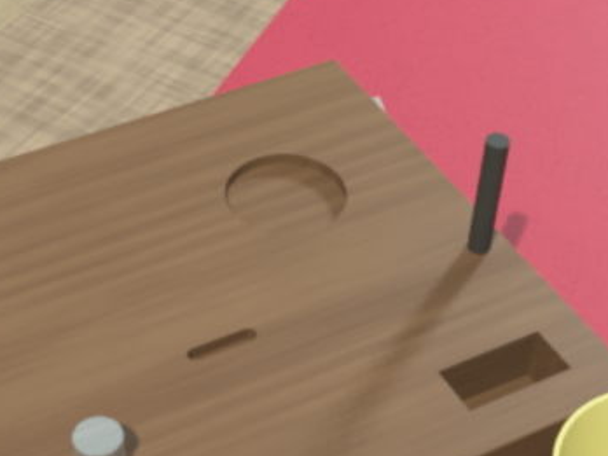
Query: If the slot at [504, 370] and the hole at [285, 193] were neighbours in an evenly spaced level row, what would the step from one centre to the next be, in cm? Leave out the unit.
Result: 10.4
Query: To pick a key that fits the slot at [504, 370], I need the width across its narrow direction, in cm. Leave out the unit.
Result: 1.7
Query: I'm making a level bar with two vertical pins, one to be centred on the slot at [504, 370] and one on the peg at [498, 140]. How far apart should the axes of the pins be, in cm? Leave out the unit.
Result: 5.5
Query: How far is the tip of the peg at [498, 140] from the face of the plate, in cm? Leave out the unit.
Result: 4.6
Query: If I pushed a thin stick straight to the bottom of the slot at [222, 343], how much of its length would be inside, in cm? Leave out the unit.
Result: 0.5
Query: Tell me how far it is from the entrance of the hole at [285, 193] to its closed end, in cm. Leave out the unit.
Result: 0.4
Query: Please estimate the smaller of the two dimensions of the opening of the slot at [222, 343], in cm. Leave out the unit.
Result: 0.5
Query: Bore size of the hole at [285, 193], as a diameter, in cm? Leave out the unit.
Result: 4.2
